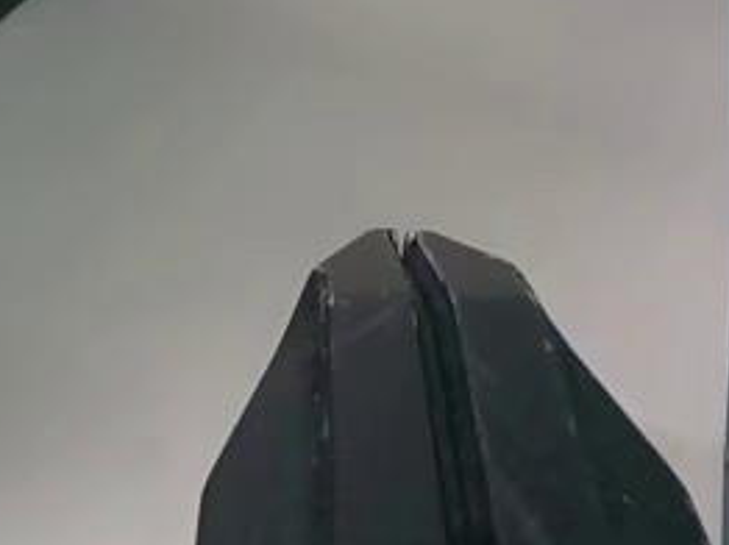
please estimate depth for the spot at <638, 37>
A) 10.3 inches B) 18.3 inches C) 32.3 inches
A) 10.3 inches
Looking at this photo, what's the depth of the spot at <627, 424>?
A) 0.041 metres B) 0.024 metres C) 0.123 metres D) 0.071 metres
D) 0.071 metres
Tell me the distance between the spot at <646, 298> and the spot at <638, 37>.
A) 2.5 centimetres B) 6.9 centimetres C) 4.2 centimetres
B) 6.9 centimetres
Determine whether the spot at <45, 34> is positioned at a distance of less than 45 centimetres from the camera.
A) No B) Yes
B) Yes
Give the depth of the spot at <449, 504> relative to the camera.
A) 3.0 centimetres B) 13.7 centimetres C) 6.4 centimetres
C) 6.4 centimetres
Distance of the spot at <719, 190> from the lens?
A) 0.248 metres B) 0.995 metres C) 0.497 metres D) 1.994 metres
A) 0.248 metres
